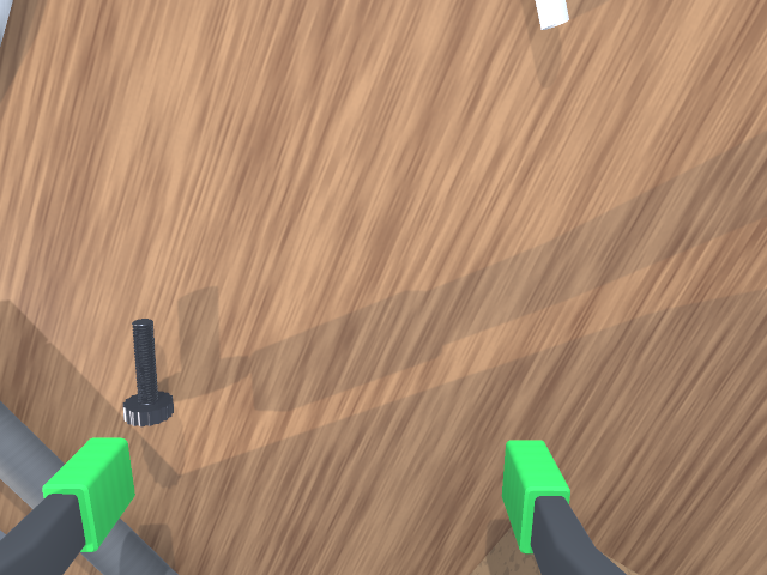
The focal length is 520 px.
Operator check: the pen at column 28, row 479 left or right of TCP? Left
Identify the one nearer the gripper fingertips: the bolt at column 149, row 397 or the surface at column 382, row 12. The bolt at column 149, row 397
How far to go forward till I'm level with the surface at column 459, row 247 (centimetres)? About 1.3 centimeters
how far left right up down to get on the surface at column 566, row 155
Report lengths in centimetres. 4.7 centimeters right, 5.9 centimeters up
